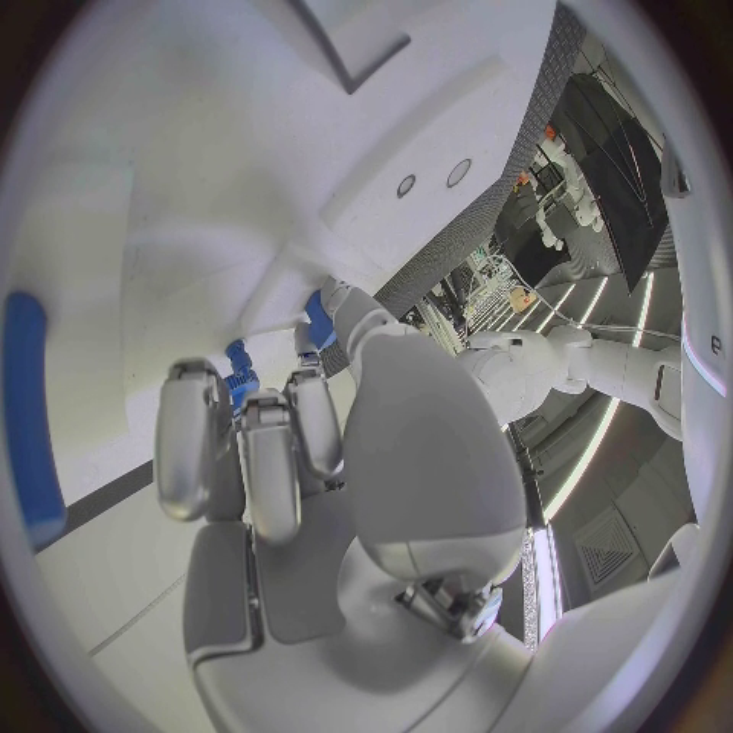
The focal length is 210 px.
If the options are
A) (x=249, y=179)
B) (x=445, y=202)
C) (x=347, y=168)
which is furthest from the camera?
(x=445, y=202)

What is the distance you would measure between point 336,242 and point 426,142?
0.066m

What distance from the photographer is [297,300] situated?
0.423ft

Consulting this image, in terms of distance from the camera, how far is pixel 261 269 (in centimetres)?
9.1

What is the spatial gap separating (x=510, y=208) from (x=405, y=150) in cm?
224.9

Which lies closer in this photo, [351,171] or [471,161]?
[351,171]

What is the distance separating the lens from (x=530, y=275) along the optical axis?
2513 millimetres

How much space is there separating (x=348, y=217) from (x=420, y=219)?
82 mm

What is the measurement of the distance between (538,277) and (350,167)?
150.67 inches

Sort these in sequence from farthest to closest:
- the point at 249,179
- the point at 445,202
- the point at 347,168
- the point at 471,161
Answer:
the point at 445,202 → the point at 471,161 → the point at 347,168 → the point at 249,179

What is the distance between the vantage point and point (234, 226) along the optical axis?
6.1cm

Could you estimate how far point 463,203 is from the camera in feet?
0.556

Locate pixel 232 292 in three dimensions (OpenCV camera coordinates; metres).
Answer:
(-0.063, -0.029, 0.088)

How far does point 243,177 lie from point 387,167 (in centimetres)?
6.2

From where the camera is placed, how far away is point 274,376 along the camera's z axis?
24.2 centimetres

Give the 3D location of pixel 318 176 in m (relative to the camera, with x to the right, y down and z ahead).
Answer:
(-0.017, -0.061, 0.069)

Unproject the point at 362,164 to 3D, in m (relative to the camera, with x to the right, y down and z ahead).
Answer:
(0.001, -0.072, 0.076)

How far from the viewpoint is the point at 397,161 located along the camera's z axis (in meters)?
0.078

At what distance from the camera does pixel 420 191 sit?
0.110m

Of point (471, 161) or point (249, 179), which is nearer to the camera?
point (249, 179)

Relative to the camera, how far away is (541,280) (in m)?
2.416

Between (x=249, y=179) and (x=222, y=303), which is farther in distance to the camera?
(x=222, y=303)

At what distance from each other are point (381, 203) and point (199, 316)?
0.345ft
